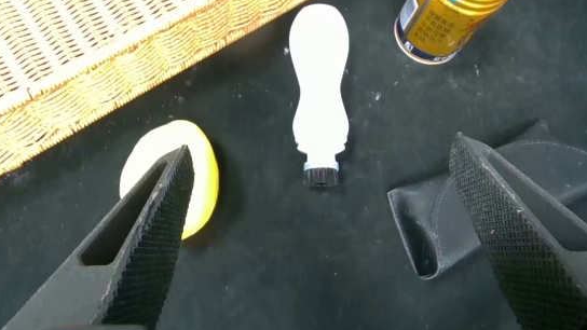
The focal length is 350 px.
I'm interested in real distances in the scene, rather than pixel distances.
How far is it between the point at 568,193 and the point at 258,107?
254 millimetres

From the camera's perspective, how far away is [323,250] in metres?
0.27

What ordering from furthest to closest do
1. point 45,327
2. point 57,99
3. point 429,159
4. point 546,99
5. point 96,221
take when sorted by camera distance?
point 546,99 → point 429,159 → point 96,221 → point 57,99 → point 45,327

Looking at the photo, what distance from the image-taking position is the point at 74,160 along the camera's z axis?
278 mm

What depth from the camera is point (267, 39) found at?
317 millimetres

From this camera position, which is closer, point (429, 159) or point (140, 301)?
point (140, 301)

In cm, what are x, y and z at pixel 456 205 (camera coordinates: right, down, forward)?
(12.1, 3.0, 25.8)

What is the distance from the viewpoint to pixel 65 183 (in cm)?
27.3

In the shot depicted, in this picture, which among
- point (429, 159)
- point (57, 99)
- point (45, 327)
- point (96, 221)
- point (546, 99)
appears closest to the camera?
point (45, 327)

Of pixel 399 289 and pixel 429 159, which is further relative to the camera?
pixel 429 159

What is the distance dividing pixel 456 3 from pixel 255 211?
0.706ft

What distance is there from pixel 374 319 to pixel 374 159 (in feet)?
0.42

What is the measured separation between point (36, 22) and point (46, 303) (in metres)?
0.33

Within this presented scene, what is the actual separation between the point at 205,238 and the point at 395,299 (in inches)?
6.07

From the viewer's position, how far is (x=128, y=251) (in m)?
0.08

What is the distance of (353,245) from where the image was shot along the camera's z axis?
0.908 feet

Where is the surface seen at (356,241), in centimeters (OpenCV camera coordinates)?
(5.0, 6.1, 27.8)

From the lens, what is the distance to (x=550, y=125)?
1.032 ft

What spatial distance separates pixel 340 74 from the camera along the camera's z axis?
0.29m

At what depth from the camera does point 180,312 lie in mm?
256

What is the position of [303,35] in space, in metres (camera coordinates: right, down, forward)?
(0.009, -0.107, 0.286)

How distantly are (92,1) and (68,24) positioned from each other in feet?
0.10

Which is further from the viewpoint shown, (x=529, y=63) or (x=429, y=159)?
(x=529, y=63)
